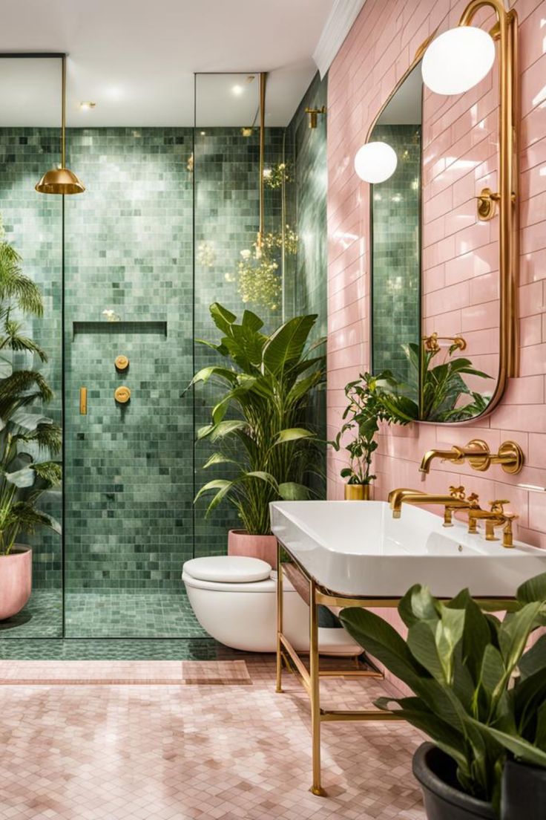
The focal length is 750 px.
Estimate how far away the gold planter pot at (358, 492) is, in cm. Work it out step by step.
Opposite edges: (344, 492), (370, 492)
Physical size: about 10.6 cm
Size in pixels = 370 - 344 = 26 px
Distance from the camera = focal length * physical size / size in pixels = 750 * 10.6 / 26 = 305.8 cm
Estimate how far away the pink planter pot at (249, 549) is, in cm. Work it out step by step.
Opposite edges: (227, 544), (276, 552)
Physical size: about 25.7 cm
Size in pixels = sqrt((276 - 227)^2 + (552 - 544)^2) = 50 px
Distance from the camera = focal length * physical size / size in pixels = 750 * 25.7 / 50 = 385.5 cm
